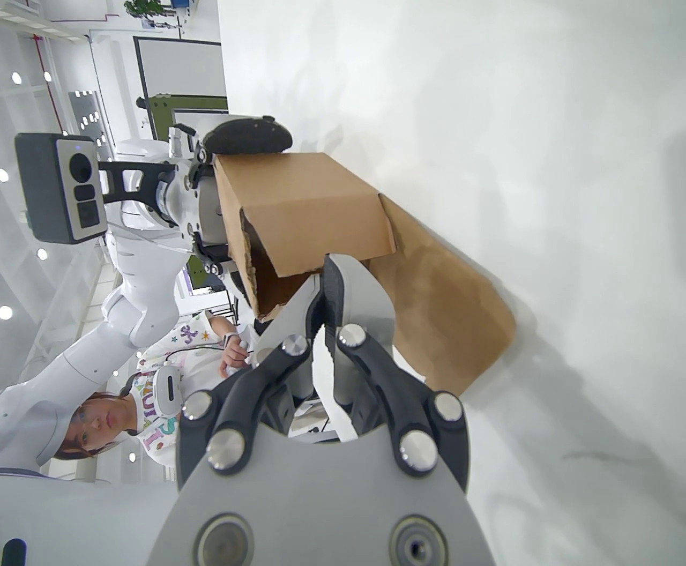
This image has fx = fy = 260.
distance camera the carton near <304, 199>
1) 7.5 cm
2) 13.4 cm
2)

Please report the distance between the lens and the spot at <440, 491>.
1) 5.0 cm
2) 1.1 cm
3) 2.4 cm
1)

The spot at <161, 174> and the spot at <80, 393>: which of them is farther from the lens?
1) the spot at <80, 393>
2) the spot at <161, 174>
1)

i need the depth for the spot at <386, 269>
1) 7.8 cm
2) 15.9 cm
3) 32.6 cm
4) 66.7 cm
2)

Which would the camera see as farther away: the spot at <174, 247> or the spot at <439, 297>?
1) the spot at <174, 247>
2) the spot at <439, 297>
1)

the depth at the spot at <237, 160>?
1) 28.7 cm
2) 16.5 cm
2)

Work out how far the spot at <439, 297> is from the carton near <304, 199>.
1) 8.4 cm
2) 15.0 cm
1)

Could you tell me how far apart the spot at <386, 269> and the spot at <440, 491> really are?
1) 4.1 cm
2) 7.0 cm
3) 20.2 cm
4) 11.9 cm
4)

